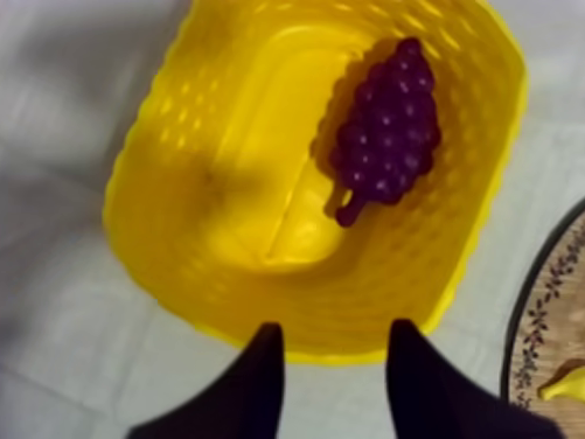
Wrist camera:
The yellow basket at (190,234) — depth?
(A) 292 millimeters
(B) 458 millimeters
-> (A) 292 millimeters
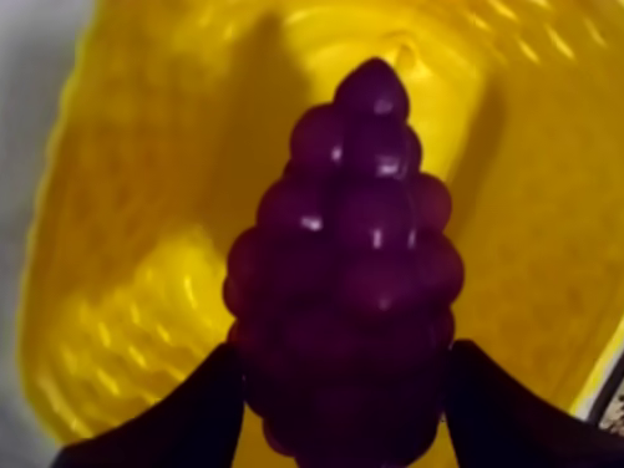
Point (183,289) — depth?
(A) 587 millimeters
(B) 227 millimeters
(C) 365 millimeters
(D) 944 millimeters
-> (B) 227 millimeters
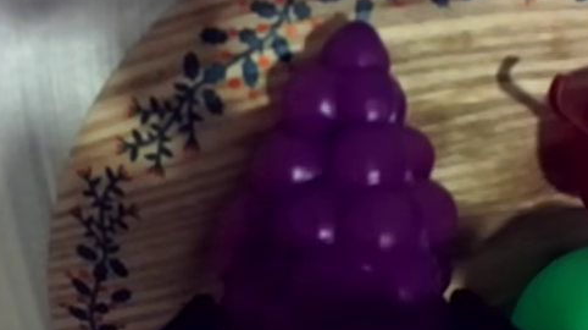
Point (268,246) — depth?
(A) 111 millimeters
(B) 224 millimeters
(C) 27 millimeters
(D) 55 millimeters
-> (A) 111 millimeters
